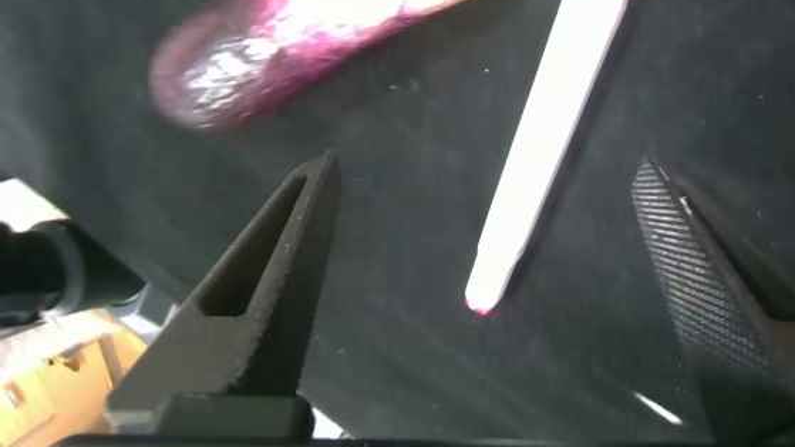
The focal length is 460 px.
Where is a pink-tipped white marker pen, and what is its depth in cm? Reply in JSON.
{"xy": [548, 134], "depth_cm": 14.3}
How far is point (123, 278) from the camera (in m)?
0.405
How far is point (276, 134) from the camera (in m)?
0.213
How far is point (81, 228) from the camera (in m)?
0.382
